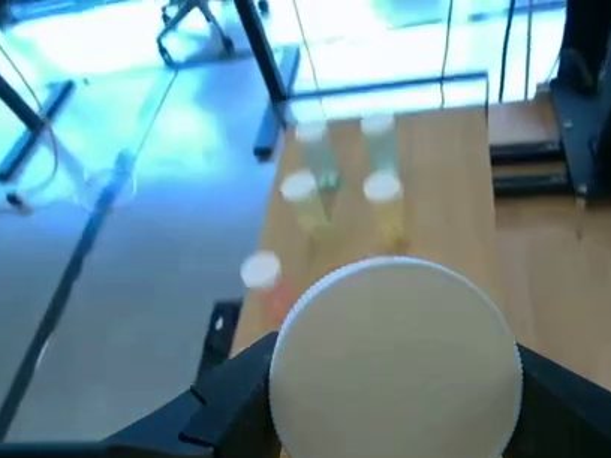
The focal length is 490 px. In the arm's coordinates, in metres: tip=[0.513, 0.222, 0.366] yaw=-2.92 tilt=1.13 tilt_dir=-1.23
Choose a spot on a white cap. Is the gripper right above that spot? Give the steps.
White cap: at (261, 267)
Going straight down, the gripper lands at: (394, 359)
Gap right in the image ~ -0.100 m
Gap up in the image ~ 0.164 m
Image right, in the arm's axes = (cos(yaw), sin(yaw)) = (cos(-2.92), sin(-2.92)) = (-0.976, -0.220)
Image up, in the arm's axes = (-sin(yaw), cos(yaw)) = (0.220, -0.976)
Move = gap right * image right + gap up * image up = -0.100 * (-0.976, -0.220) + 0.164 * (0.220, -0.976) = (0.134, -0.138) m
New position = tip + move = (0.513, 0.222) + (0.134, -0.138) = (0.647, 0.084) m
Distance to move = sqrt(0.134**2 + (-0.138)**2) = 0.192 m
Lined up (within 0.02 m)? 0.192 >= 0.02, so no
